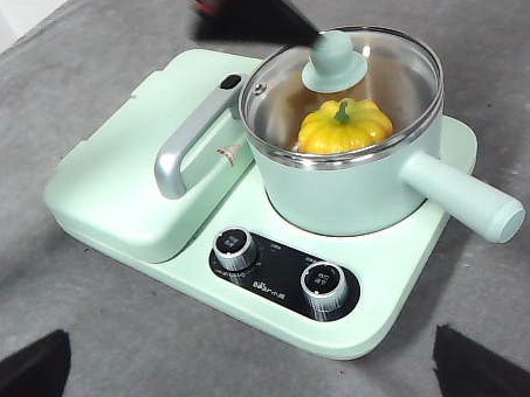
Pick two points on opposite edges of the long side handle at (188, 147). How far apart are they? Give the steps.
Actual span ≈ 13.0 cm
Opposite edges: (159, 189), (240, 75)
Span in pixels = sqrt((240 - 159)^2 + (189 - 75)^2) = 140 px
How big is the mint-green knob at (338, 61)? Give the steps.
Actual span ≈ 4.2 cm
Opposite edges: (325, 92), (349, 36)
Span in pixels = sqrt((349 - 325)^2 + (92 - 36)^2) = 61 px
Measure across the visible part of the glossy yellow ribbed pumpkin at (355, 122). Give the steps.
Actual span ≈ 7.4 cm
Opposite edges: (299, 131), (389, 118)
Span in pixels = sqrt((389 - 299)^2 + (131 - 118)^2) = 91 px
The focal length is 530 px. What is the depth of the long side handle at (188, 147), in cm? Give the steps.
Depth = focal length * actual span / span in pixels = 530 * 13.0 / 140 = 49.2 cm
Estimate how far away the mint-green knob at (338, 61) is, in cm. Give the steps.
Depth = focal length * actual span / span in pixels = 530 * 4.2 / 61 = 36.5 cm
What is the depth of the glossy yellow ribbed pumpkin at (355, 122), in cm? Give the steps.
Depth = focal length * actual span / span in pixels = 530 * 7.4 / 91 = 43.1 cm
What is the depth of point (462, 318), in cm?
42.0
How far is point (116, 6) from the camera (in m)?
0.924
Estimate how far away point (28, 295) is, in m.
0.546
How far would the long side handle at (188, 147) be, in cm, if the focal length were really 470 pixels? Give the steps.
Depth = focal length * actual span / span in pixels = 470 * 13.0 / 140 = 43.6 cm
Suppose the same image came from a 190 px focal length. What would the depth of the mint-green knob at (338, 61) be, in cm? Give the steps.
Depth = focal length * actual span / span in pixels = 190 * 4.2 / 61 = 13.1 cm
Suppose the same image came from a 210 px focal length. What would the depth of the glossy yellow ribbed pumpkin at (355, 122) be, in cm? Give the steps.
Depth = focal length * actual span / span in pixels = 210 * 7.4 / 91 = 17.1 cm
